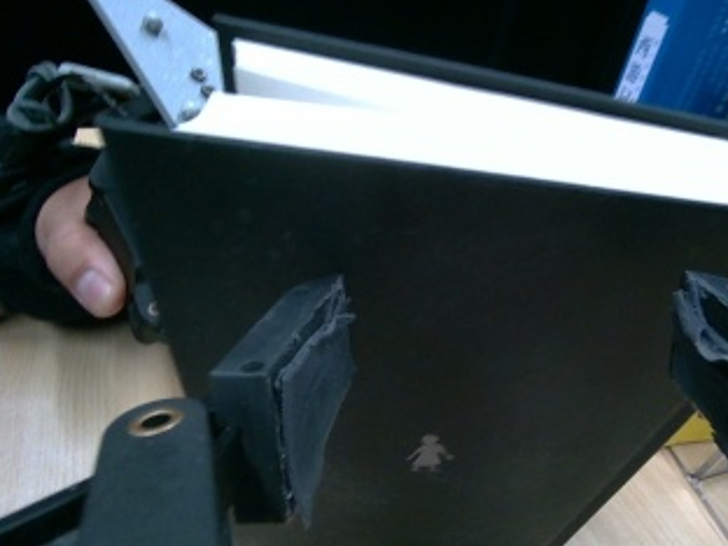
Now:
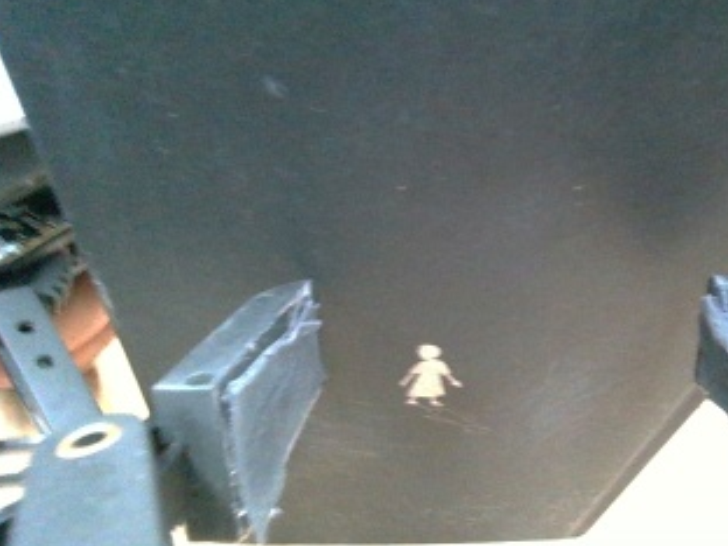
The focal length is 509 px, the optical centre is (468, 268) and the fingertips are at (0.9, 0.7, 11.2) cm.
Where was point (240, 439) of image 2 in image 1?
[290, 424]
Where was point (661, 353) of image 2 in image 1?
[610, 433]
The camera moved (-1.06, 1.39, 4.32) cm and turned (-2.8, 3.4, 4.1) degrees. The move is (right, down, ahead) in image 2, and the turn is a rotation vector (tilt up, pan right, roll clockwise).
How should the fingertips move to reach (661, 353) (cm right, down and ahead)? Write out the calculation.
Same point in image 1: (610, 433)
Lens distortion: small
Without the rotation = (610, 433) rotated by (2.8, -3.4, -4.1) degrees = (586, 395)
Disparity in x = 586 - 661 = -75 px
Pixels from centre = 586 - 468 = 118 px
Depth = (focal length * move right - pixels from centre * move ahead) / disparity = (509 * (-1.06) - 118 * 4.32) / (-75) = (-539.54 - 509.76) / (-75) = -1049.3 / (-75) = 14.0 cm
Right of the camera = (x - centre x) * depth / focal length = (661 - 468) * 14.0 / 509 = 5.3 cm
Down from the camera = (y - centre y) * depth / focal length = (353 - 268) * 14.0 / 509 = 2.3 cm
From the fingertips = (right, down, depth) - fingertips = (5.3, 2.3, 14.0) - (0.9, 0.7, 11.2) = (4.4, 1.6, 2.8) cm
If I closed now, would that point be between the fingertips? no
